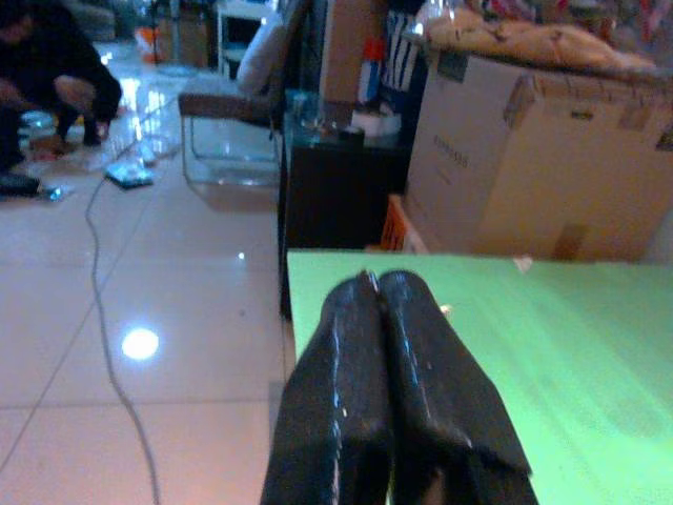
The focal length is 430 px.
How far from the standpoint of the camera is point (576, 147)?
0.581 m

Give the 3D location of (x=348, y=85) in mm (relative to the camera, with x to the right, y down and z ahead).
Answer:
(25, -486, 1203)

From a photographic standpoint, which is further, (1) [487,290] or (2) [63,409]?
(2) [63,409]

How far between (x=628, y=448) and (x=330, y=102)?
102.4 cm

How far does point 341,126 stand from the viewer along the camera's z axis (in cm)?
100.5

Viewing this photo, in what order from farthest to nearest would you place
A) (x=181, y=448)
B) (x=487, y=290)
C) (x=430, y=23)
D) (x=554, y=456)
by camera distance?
(x=181, y=448), (x=430, y=23), (x=487, y=290), (x=554, y=456)

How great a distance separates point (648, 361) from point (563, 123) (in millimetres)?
308

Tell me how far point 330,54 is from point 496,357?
99.5 centimetres

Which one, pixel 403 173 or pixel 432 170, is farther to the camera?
pixel 403 173

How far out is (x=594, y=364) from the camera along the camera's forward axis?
0.451m

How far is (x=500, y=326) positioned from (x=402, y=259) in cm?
15.8

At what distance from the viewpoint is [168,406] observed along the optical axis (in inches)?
37.28

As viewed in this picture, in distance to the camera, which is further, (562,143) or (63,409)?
(63,409)

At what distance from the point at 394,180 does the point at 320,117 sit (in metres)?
0.255

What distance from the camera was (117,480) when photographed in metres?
0.812

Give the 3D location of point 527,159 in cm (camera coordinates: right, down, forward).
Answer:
(25.6, -13.4, 58.0)

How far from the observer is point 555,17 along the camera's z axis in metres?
0.581

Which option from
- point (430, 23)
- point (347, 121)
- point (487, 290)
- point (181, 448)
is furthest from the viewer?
point (347, 121)

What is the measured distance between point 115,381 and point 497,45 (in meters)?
1.023

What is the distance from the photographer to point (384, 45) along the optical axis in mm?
1126

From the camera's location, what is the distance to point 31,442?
84.5 cm

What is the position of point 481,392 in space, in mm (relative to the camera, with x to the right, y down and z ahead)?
(22, 21, 65)

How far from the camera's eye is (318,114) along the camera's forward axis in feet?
3.516
